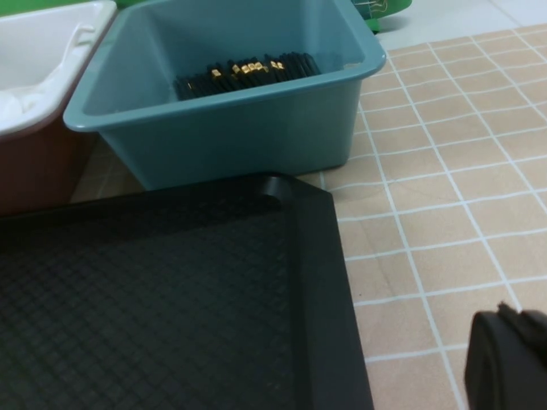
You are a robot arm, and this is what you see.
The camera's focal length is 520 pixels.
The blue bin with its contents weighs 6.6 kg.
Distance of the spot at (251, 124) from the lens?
About 38.4 cm.
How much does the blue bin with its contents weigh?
6.6 kg
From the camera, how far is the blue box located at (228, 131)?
About 38.8 cm.
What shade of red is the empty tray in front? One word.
Black
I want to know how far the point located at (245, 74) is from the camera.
About 58.8 cm.
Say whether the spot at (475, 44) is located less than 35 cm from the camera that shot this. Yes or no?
No.
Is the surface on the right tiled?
Yes, it has a grid of beige tiles.
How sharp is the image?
Slightly soft, but clear enough
